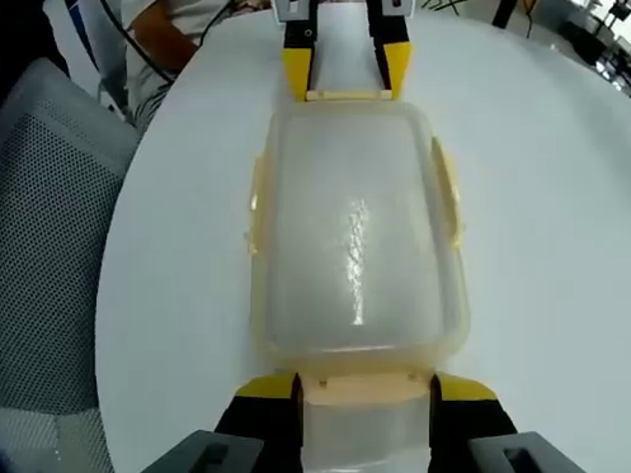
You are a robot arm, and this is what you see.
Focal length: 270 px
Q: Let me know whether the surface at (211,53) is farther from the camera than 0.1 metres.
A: yep
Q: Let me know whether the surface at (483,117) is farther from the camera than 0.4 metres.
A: nope
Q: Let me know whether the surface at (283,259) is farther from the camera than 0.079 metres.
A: yep
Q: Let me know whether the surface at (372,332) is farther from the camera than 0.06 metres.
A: yep
